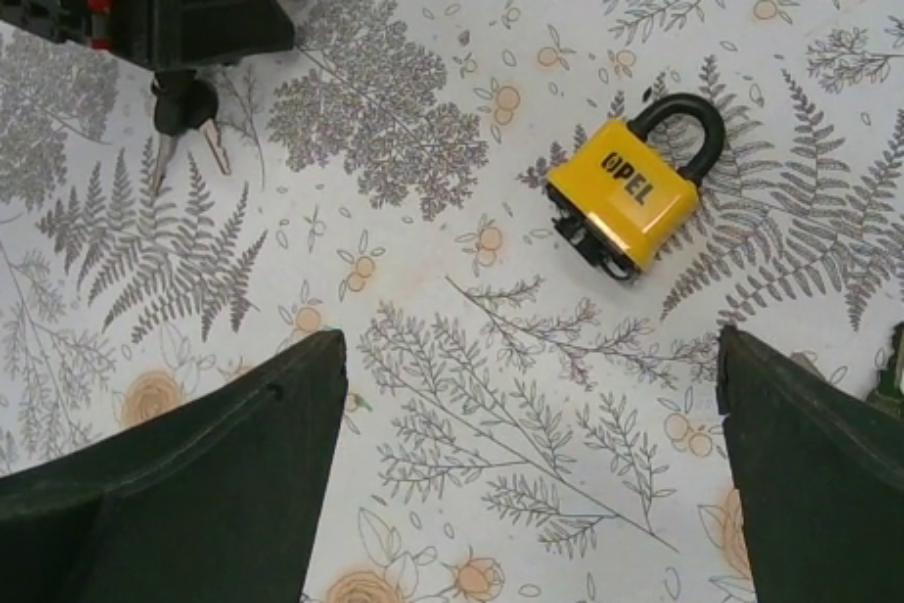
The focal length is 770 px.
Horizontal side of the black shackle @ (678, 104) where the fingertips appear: left
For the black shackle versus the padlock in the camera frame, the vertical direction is up.
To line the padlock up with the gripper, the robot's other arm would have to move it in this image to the left.
